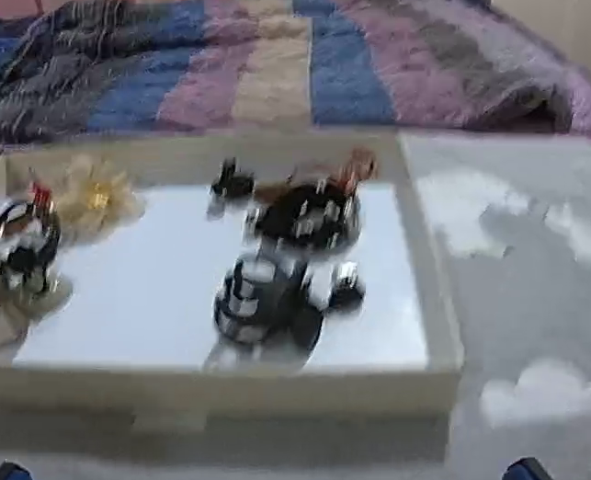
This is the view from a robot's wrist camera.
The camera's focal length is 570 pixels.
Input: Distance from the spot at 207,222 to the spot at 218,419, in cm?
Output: 16.9
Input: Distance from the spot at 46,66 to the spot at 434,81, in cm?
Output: 115.5
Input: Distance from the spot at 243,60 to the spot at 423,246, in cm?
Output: 122.7
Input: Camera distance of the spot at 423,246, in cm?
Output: 32.2
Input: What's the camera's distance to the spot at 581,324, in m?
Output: 0.292
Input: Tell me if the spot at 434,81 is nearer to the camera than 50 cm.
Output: No.
